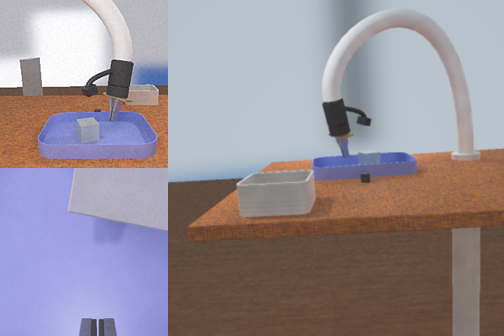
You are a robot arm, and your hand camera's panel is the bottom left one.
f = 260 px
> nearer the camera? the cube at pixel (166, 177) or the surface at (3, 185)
cube at pixel (166, 177)
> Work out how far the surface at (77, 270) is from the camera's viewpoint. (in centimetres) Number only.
14.2
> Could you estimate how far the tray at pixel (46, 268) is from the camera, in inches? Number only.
5.6
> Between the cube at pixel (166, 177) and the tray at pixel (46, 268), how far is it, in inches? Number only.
3.4
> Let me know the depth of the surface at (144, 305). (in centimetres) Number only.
14.6
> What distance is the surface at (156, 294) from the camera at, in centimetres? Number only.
14.3
